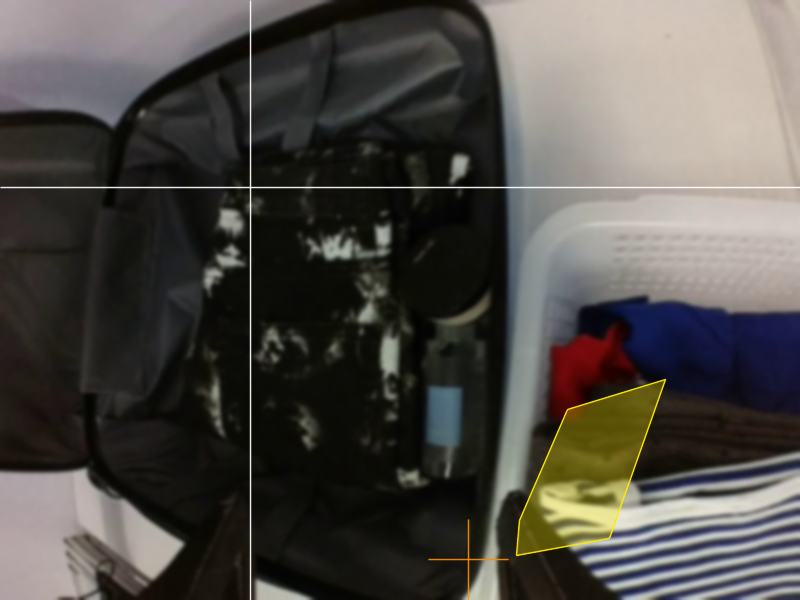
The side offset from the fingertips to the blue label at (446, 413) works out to 3.9cm to the right.
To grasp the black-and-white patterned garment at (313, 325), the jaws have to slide left.
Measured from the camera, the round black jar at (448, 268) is 26.5cm away.
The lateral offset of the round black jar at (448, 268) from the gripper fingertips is 3.8cm to the right.
